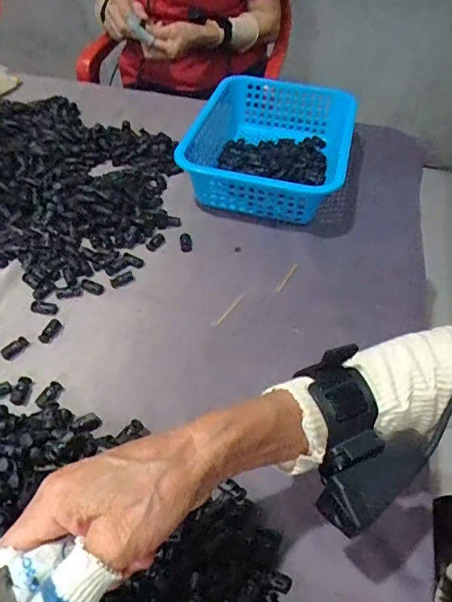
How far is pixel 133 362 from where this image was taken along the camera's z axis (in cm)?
48.9

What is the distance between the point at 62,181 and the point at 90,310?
221 millimetres

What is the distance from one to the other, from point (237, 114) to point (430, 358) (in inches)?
24.45

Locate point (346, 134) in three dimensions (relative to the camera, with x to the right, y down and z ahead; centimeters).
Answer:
(18.5, -25.5, 72.1)

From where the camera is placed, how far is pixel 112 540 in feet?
0.696

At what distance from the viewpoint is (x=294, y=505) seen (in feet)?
1.285

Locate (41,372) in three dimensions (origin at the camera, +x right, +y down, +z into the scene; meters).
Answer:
(-0.186, 0.072, 0.474)

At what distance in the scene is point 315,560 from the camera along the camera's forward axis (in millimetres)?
366

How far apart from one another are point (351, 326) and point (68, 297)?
3.346 feet

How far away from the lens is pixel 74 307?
0.533 m

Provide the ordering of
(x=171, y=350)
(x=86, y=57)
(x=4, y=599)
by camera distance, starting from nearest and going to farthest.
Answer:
(x=4, y=599) < (x=171, y=350) < (x=86, y=57)

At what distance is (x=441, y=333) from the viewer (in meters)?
0.326

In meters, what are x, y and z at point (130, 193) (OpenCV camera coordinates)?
(-0.132, -0.149, 0.651)

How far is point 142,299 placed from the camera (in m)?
0.545

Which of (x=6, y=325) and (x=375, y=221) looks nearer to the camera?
(x=6, y=325)

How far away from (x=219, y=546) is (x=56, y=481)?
17.6 centimetres

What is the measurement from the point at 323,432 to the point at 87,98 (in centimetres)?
78.7

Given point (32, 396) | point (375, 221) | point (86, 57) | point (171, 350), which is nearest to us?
point (32, 396)

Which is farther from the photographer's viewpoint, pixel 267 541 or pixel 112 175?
pixel 112 175

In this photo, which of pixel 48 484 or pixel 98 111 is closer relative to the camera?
pixel 48 484

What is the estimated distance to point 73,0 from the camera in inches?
62.15

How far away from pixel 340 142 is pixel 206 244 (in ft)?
0.978

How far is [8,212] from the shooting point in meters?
0.621
